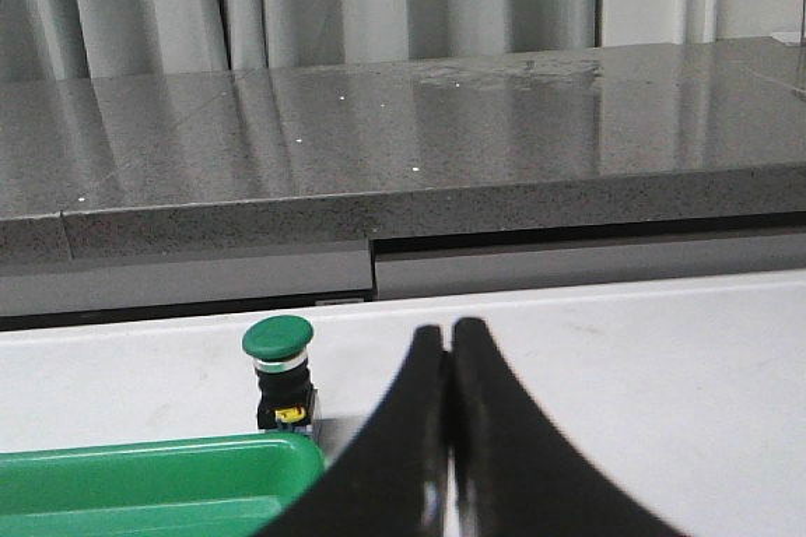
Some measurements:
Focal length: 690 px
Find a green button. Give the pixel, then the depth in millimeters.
(279,372), 376 millimetres
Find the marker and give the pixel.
not visible
